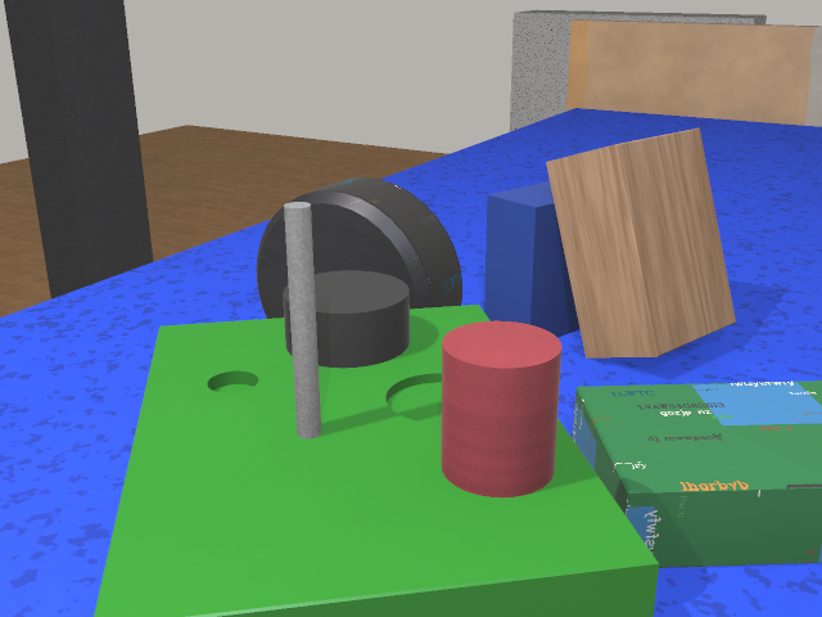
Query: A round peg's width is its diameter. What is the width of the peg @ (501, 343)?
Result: 2.9 cm
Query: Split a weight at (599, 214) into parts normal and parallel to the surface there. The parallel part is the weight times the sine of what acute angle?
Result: 90 deg
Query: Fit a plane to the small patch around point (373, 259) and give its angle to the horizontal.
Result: 90 deg
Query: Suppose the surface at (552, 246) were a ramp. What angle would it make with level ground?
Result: 90 deg
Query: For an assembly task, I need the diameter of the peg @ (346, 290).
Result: 4.2 cm
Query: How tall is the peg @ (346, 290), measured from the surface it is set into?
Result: 1.8 cm
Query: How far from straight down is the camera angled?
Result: 69 deg
